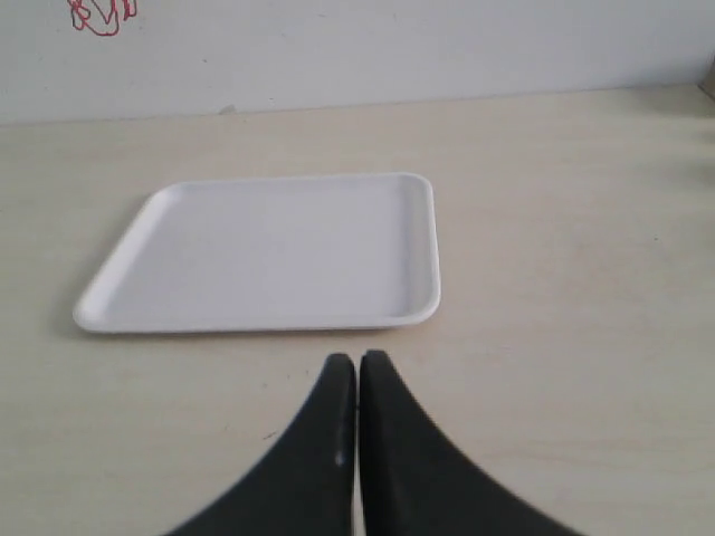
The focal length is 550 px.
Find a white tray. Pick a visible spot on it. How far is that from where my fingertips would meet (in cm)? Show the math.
Where the fingertips would meet: at (353, 391), depth ≈ 12.0 cm
White tray: at (306, 251), depth ≈ 44.1 cm
Forward = object depth - fingertip depth = 44.1 - 12.0 = 32.1 cm
Right of the fingertips ≈ -3.9 cm
Down from the fingertips ≈ -2.7 cm
Distance = √(forward² + right² + down²) = √(32.1² + (-3.9)² + (-2.7)²) = 32.4 cm
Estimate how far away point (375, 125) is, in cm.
61.9
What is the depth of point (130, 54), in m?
0.65
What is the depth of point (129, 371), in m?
0.36
